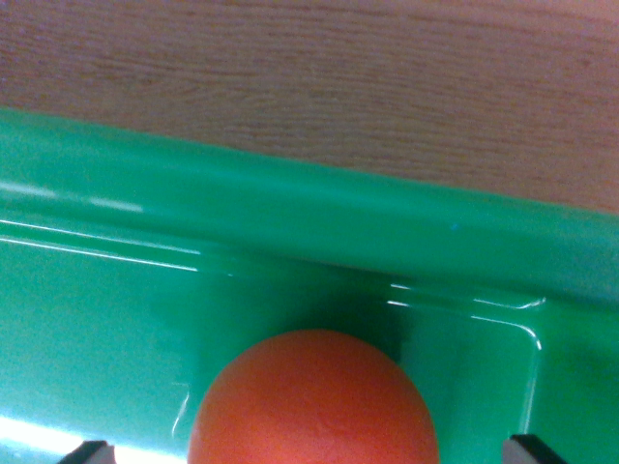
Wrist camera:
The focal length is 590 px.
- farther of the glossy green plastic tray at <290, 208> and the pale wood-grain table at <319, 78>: the pale wood-grain table
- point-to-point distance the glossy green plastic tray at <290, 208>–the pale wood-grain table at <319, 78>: 14 cm
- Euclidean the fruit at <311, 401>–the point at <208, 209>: 9 cm
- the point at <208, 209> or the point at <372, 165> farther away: the point at <372, 165>
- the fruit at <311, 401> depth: 15 cm
